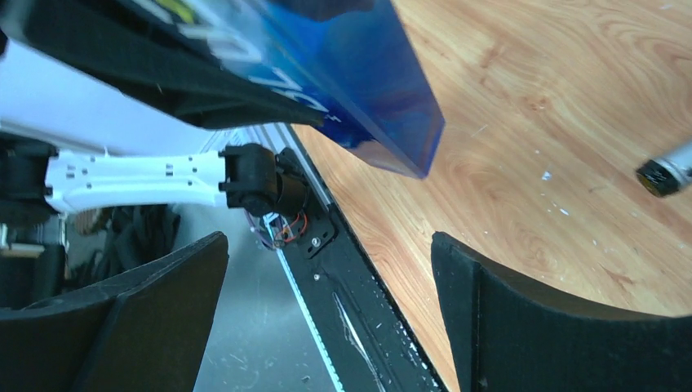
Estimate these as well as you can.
Report the point-to-point distance between pixel 182,373 and pixel 192,209.
[1] 708.9 centimeters
[2] 155.4 centimeters
[3] 72.8 centimeters
[4] 331.9 centimeters
[3]

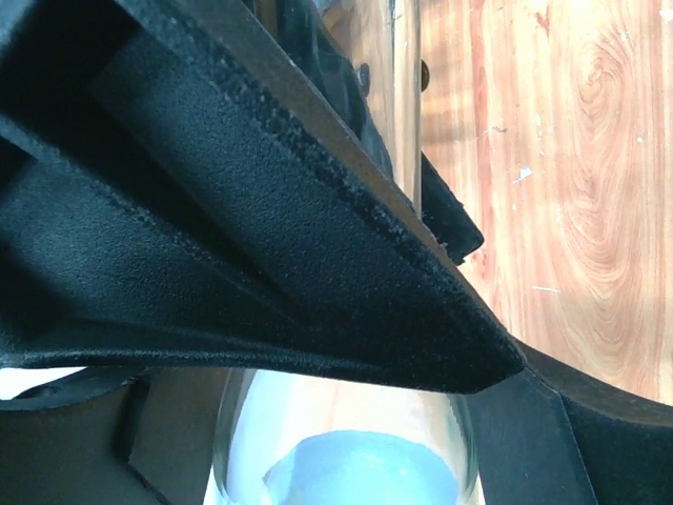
Report the point-to-point distance between pixel 443,116 and pixel 74,359.
[1] 21.9 centimeters
[2] 79.1 centimeters
[3] 41.6 centimeters
[3]

